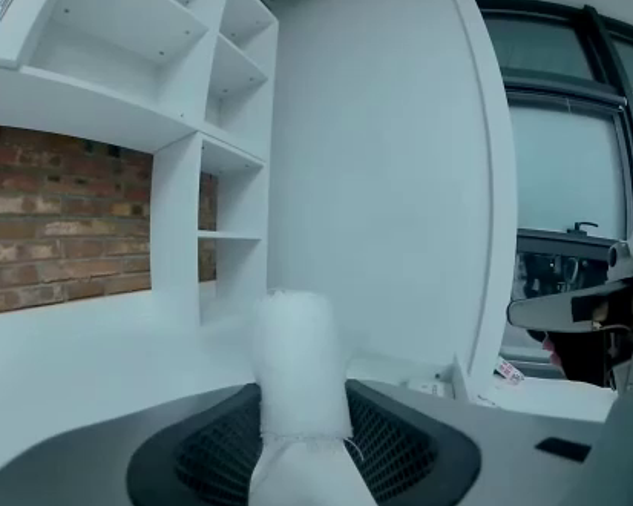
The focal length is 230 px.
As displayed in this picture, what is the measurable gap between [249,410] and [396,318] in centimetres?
86.9

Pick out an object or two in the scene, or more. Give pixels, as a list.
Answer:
- packet (307, 466)

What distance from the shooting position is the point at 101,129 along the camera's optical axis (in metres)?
0.379

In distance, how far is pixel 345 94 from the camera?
91.7cm

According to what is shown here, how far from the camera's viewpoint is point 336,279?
37.18 inches

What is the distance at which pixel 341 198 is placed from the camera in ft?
3.066

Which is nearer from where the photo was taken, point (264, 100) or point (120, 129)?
point (120, 129)

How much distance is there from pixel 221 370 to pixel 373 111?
1.027m

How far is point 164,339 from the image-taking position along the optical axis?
0.427 metres

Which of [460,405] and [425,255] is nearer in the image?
[460,405]

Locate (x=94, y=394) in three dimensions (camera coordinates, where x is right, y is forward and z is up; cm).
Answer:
(-32.4, 21.3, -20.3)

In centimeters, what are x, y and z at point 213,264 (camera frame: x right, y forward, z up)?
(-41.2, 87.4, -4.2)

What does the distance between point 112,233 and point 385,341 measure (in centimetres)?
101.3

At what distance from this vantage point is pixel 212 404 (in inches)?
2.57

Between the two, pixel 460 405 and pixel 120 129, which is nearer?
pixel 460 405

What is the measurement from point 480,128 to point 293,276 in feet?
3.156

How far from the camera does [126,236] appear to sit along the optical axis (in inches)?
22.18

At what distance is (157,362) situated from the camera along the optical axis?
340 mm
